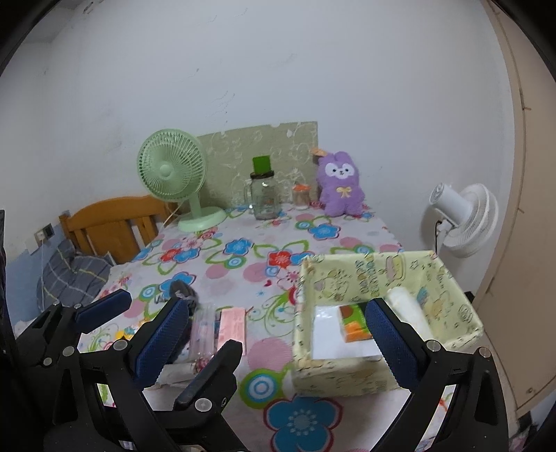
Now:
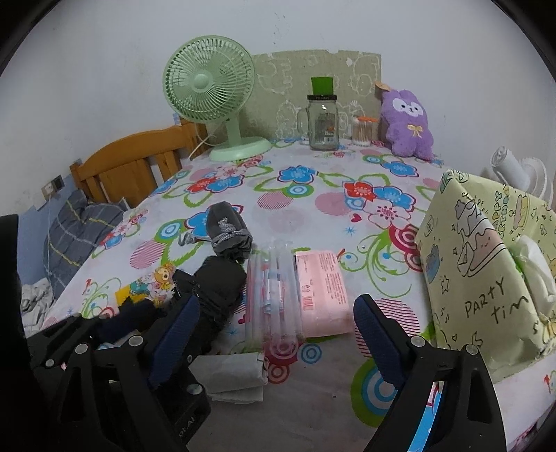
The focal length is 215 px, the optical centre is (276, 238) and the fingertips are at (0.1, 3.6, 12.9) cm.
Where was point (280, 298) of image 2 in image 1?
[205, 336]
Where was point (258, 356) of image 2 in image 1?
[193, 364]
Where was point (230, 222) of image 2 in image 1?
[181, 292]
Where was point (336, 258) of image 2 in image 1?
[245, 313]
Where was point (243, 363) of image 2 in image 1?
[184, 366]
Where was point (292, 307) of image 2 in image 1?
[211, 341]
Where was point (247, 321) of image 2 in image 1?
[189, 348]
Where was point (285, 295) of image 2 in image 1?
[208, 334]
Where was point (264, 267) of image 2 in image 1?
[200, 319]
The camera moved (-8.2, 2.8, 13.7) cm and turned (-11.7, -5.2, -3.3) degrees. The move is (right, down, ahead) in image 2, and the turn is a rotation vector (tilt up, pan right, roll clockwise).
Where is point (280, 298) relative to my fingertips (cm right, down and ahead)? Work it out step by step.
Same point in image 1: (205, 336)
Lens distortion: too large to triangulate
Depth by eye ≈ 16.4 cm
Right of the camera = (x − centre x) × depth / focal length = (280 − 276) × 16.4 / 215 = 0.3 cm
Down from the camera = (y − centre y) × depth / focal length = (298 − 238) × 16.4 / 215 = 4.6 cm
From the fingertips = (right, down, depth) − fingertips = (0.3, 4.6, 16.4) − (0.1, 3.6, 12.9) = (0.2, 1.0, 3.5) cm
If I closed now, would that point be between the fingertips? no
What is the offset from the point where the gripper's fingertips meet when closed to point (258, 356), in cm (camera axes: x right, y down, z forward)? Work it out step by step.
Same point in image 1: (193, 364)
Lens distortion: too large to triangulate
Depth by eye ≈ 12.6 cm
Right of the camera ≈ -1.2 cm
Down from the camera ≈ 7.8 cm
From the fingertips = (right, down, depth) − fingertips = (-1.2, 7.8, 12.6) − (0.1, 3.6, 12.9) = (-1.3, 4.2, -0.3) cm
If I closed now, would that point be between the fingertips? no
